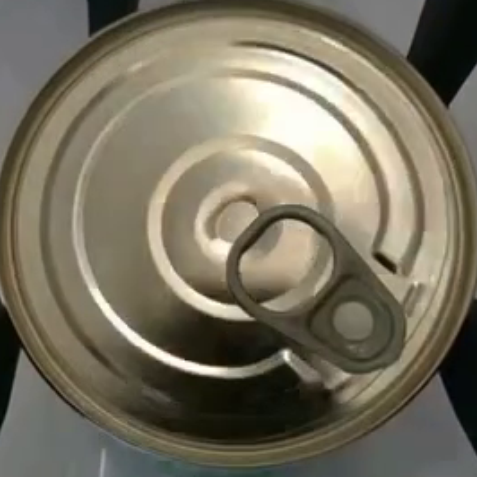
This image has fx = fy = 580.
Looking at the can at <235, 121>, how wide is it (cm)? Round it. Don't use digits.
eight centimetres
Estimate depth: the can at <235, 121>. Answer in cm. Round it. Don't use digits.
ten centimetres
